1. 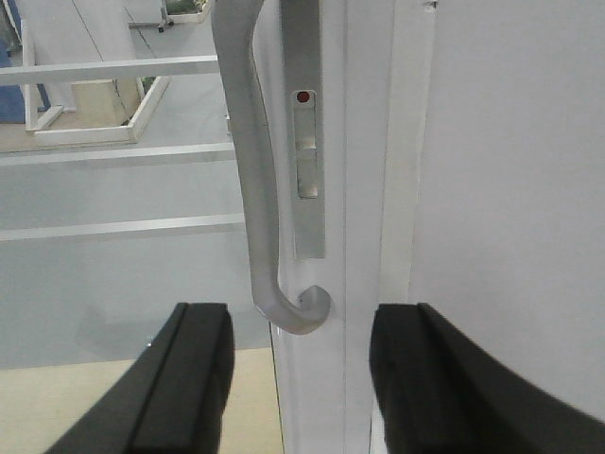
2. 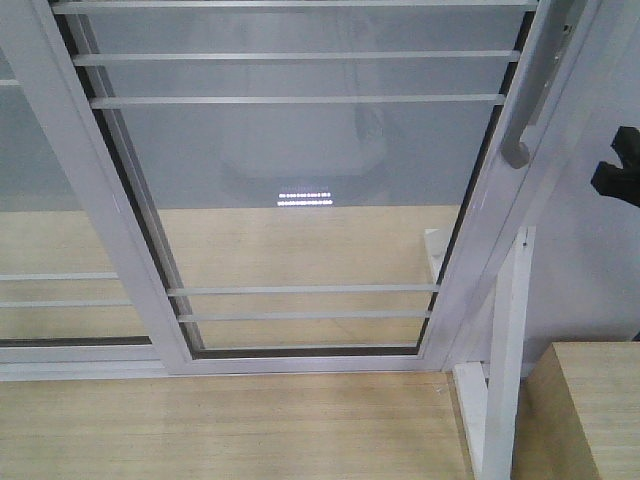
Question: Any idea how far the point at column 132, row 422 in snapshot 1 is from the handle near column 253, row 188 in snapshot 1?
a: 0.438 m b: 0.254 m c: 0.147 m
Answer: b

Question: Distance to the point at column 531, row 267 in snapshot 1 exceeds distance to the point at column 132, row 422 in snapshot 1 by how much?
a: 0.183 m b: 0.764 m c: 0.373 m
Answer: c

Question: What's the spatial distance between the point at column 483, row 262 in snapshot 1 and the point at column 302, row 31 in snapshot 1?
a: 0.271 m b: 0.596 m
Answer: a

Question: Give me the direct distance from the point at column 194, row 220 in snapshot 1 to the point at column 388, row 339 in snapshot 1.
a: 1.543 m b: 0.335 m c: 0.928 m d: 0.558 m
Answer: b

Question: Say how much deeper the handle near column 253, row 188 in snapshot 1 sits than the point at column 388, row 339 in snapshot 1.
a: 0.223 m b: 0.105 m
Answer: a

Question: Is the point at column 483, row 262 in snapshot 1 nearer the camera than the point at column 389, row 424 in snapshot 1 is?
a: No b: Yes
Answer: a

